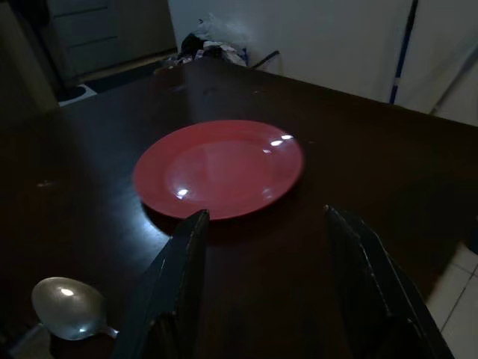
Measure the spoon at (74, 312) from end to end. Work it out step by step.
True size ≈ 4.4 cm
Opposite edges: (72, 280), (76, 340)
Size in pixels = sqrt((76 - 72)^2 + (340 - 280)^2) = 60 px
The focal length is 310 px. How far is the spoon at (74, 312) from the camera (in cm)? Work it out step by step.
Depth = focal length * true size / size in pixels = 310 * 4.4 / 60 = 22.7 cm
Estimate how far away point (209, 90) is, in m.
0.617
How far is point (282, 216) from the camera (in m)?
0.303
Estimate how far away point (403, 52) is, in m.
1.091
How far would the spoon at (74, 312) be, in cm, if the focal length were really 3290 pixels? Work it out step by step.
Depth = focal length * true size / size in pixels = 3290 * 4.4 / 60 = 241.3 cm
